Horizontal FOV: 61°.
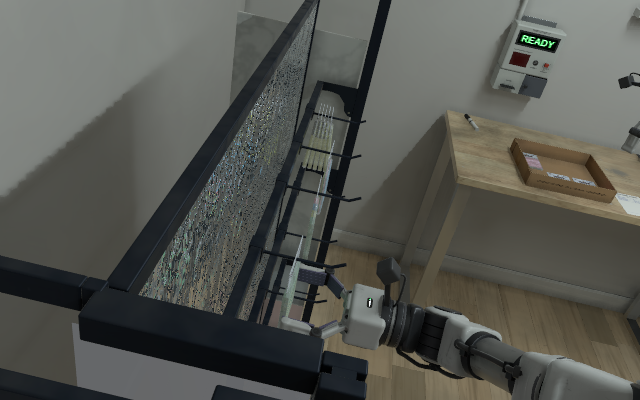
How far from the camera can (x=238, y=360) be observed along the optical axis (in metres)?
0.279

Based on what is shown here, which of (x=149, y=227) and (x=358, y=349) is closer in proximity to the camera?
(x=149, y=227)

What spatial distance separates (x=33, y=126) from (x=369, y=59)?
2.295 ft

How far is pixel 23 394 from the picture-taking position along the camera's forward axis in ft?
0.776

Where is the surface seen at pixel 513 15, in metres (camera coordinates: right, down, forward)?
(0.776, -0.740, 2.159)

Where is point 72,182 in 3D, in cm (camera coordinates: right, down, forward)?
(-51.1, -3.6, 111.2)

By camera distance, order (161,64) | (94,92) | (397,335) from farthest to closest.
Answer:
1. (161,64)
2. (94,92)
3. (397,335)

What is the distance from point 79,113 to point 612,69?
2.071 m

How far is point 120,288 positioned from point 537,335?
2.628 meters

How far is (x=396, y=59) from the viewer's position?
231.4cm

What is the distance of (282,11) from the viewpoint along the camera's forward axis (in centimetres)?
227.0

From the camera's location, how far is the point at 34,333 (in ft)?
3.614

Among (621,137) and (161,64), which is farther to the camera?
(621,137)

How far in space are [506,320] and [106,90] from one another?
2.173m

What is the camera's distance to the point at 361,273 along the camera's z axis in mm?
2718

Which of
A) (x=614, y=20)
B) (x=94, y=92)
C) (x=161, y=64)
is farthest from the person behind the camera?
(x=614, y=20)

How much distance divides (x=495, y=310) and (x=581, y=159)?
908 mm

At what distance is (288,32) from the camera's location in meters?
0.759

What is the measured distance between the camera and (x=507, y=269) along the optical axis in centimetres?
281.4

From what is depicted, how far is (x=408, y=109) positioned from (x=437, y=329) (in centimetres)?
183.0

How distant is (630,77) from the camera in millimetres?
1197

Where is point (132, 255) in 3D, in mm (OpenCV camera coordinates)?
(-115, 34, 329)
